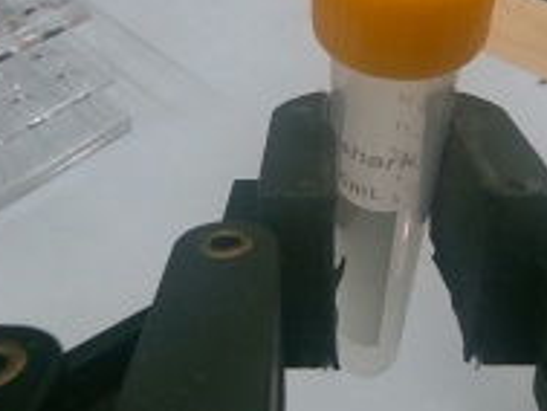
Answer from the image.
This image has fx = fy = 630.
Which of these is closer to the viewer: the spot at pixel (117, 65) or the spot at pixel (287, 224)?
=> spot at pixel (287, 224)
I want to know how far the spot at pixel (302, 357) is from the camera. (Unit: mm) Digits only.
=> 83
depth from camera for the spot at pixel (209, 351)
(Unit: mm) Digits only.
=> 59
